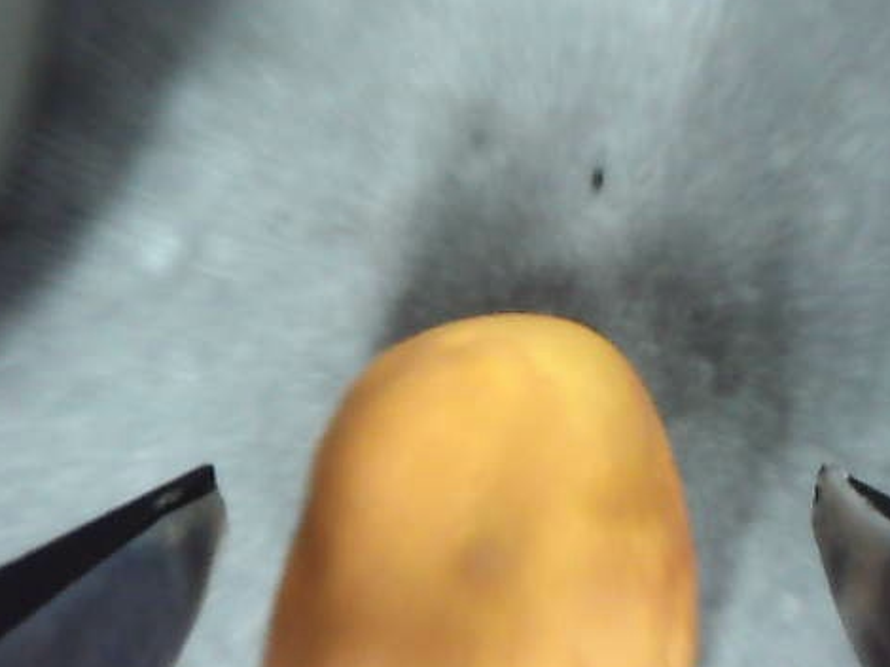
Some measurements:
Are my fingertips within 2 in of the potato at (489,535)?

yep

